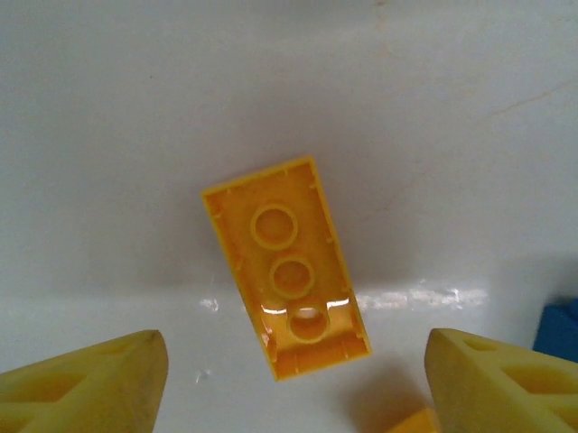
<question>With the photo rotated by two full turns, is the blue block near x=556, y=338 to the left or right of the yellow-orange lego near x=269, y=216?</question>
<answer>right</answer>
<question>If this photo were rotated a quarter turn clockwise, would the blue block near x=556, y=338 end up above or below the yellow-orange lego near x=269, y=216?</question>
<answer>below</answer>
